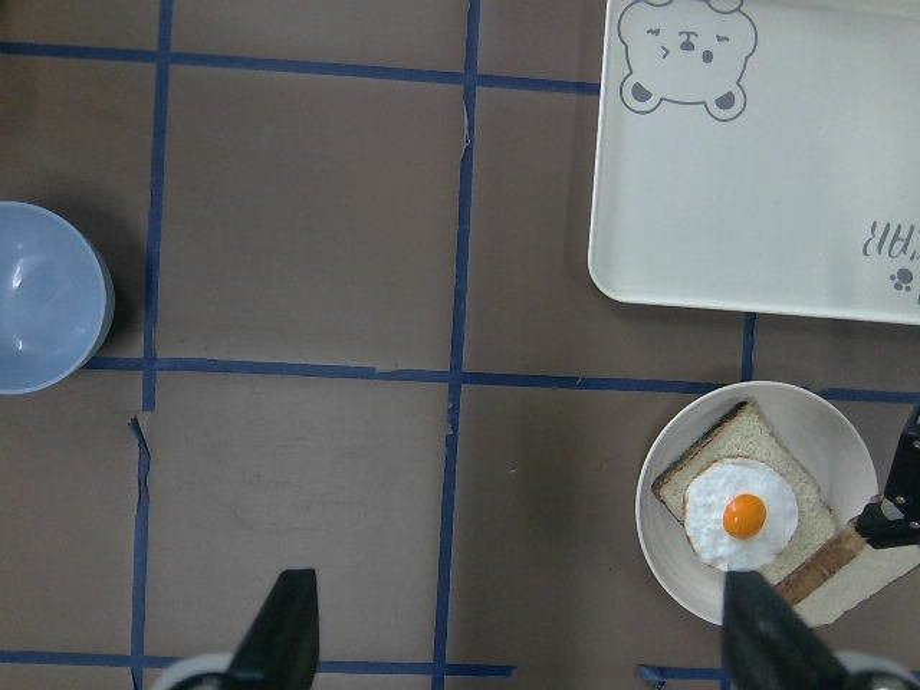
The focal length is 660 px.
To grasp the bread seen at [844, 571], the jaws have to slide right.
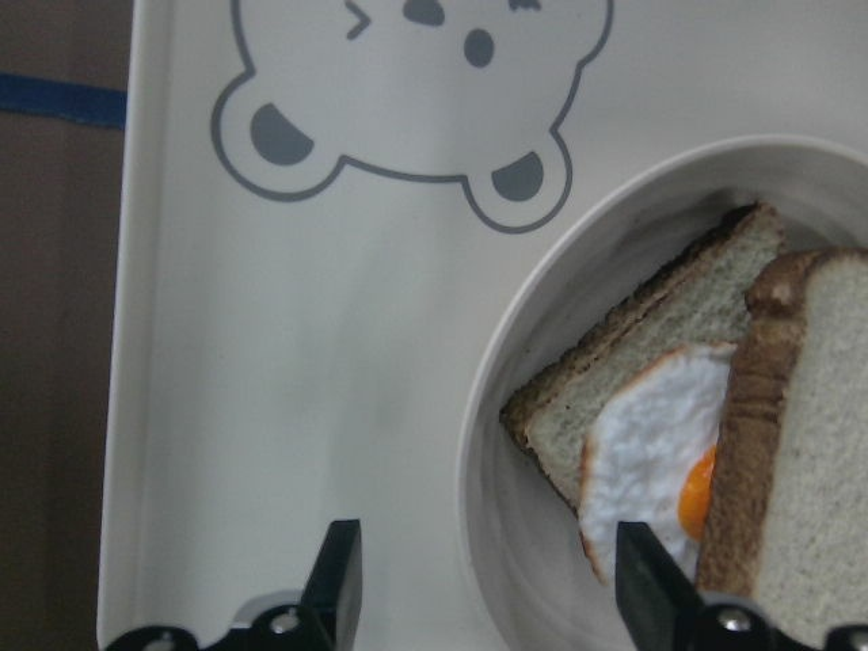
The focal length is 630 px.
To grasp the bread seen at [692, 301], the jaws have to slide right.
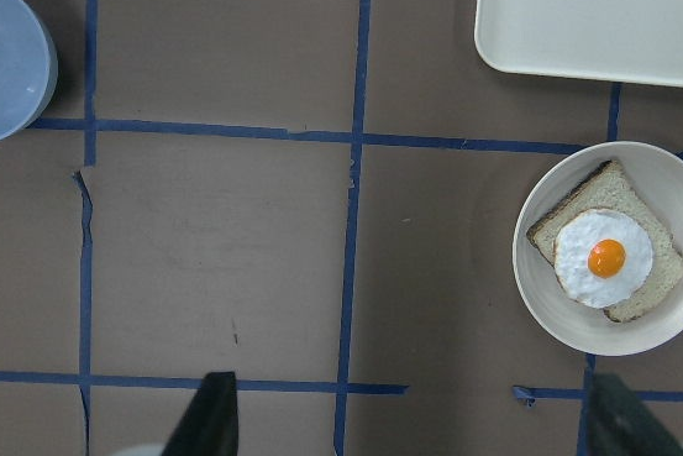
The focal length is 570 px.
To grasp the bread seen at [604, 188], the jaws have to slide right.
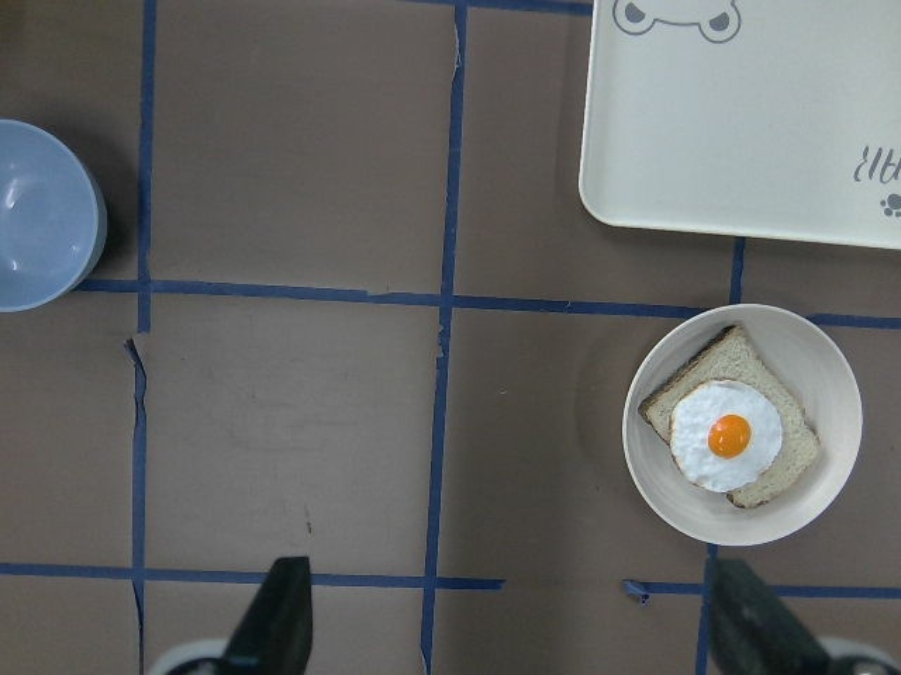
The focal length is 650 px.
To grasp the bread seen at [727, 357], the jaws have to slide right.
